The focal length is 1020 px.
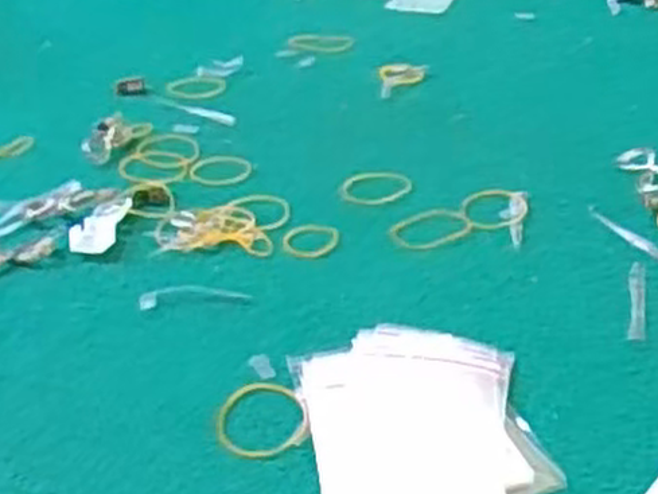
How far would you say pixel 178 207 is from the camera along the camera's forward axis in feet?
1.986

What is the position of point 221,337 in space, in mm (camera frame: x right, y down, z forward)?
(-53, 44, 507)

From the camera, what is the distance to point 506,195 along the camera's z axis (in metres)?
0.613

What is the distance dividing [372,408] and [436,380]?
36 mm

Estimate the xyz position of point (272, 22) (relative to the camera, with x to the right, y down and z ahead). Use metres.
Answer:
(-0.047, -0.187, 0.857)

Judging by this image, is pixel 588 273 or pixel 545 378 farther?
pixel 588 273

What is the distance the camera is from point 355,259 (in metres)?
0.564

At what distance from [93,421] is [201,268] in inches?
4.84

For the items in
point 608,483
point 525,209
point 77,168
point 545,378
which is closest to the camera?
point 608,483

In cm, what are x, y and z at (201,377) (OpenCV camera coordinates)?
(-6.0, 6.1, 48.3)

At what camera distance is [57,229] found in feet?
1.924

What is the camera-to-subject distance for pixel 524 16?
34.46 inches

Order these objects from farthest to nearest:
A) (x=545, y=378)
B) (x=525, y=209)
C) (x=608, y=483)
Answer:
(x=525, y=209)
(x=545, y=378)
(x=608, y=483)

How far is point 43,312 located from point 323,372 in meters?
0.155

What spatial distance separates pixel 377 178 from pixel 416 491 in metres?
0.256

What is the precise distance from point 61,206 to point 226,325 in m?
0.149

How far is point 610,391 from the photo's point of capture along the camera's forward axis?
0.467 m

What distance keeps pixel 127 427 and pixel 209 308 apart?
0.295 feet

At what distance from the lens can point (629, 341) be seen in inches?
19.59

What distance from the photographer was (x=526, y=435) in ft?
1.444

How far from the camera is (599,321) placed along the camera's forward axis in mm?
511

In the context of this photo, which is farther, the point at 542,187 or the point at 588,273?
the point at 542,187
